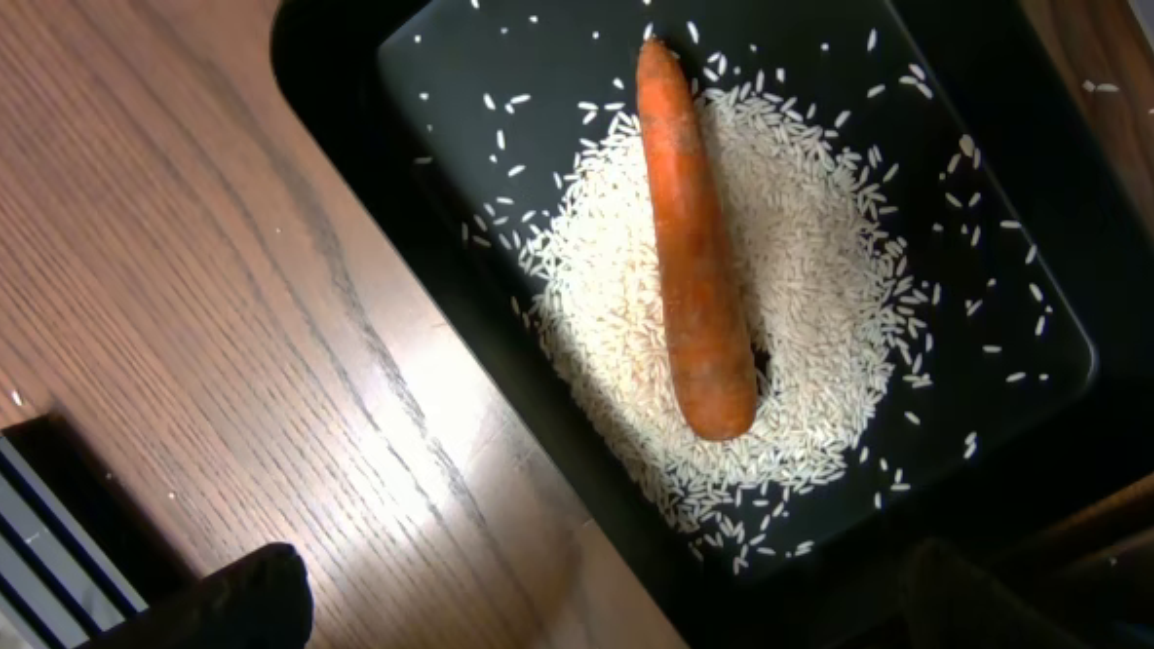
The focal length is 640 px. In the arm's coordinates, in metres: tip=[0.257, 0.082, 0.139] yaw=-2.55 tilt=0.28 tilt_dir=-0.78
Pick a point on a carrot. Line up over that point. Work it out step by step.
Carrot: at (706, 332)
Spot straight below the gripper: (620, 370)
Error right in the picture ≈ 0.029 m
Error up in the picture ≈ 0.019 m
Picture right, in the arm's axes = (cos(yaw), sin(yaw)) = (cos(-2.55), sin(-2.55)) = (-0.830, -0.558)
Picture up, in the arm's axes = (-sin(yaw), cos(yaw)) = (0.558, -0.830)
Move = error right × picture right + error up × picture up = 0.029 × (-0.830, -0.558) + 0.019 × (0.558, -0.830) = (-0.013, -0.032) m
Goal = tip + move = (0.257, 0.082) + (-0.013, -0.032) = (0.244, 0.050) m
Distance to move = √((-0.013)² + (-0.032)²) = 0.035 m
Already lined up (within 0.02 m)? 0.035 ≥ 0.02, so no
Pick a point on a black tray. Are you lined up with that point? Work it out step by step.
Black tray: at (1117, 416)
Spot straight below the gripper: (620, 370)
Error right in the picture ≈ 0.173 m
Error up in the picture ≈ -0.010 m
Picture right, in the arm's axes = (cos(yaw), sin(yaw)) = (cos(-2.55), sin(-2.55)) = (-0.830, -0.558)
Picture up, in the arm's axes = (-sin(yaw), cos(yaw)) = (0.558, -0.830)
Move = error right × picture right + error up × picture up = 0.173 × (-0.830, -0.558) + (-0.010) × (0.558, -0.830) = (-0.149, -0.088) m
Goal = tip + move = (0.257, 0.082) + (-0.149, -0.088) = (0.108, -0.006) m
Distance to move = √((-0.149)² + (-0.088)²) = 0.173 m
Lined up (within 0.02 m)? 0.173 ≥ 0.02, so no
